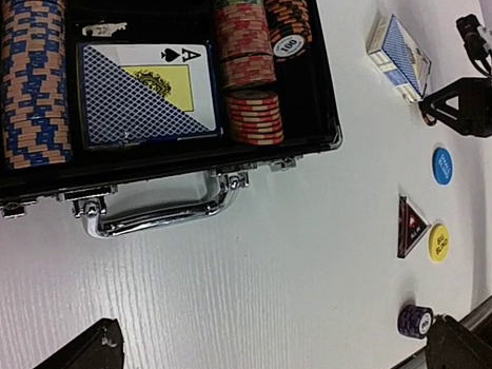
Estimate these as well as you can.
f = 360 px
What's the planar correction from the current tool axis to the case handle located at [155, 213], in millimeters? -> 80 left, then 42 down
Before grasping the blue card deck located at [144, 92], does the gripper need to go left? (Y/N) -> Y
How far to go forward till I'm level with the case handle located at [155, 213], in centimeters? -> 12.9
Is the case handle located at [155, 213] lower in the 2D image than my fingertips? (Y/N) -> N
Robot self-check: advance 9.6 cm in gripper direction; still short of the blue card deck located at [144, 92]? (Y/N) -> Y
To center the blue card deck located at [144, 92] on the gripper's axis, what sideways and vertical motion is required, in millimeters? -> 81 left, then 36 up
